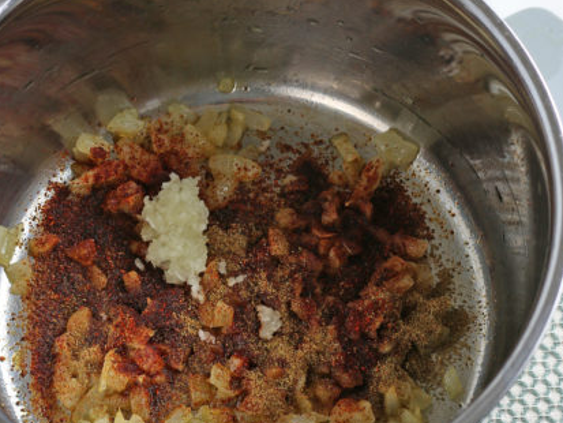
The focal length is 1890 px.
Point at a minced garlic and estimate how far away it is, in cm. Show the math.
Pixel: (177, 232)
Edges: (171, 175), (194, 298)
Size in the image = sqrt((194 - 171)^2 + (298 - 175)^2) = 125 px
Physical size: about 3.4 cm
Distance from the camera = focal length * physical size / size in the image = 1890 * 3.4 / 125 = 51.4 cm
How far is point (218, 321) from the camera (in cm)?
50.3
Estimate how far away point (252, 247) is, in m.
0.52
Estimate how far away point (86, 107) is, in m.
0.54
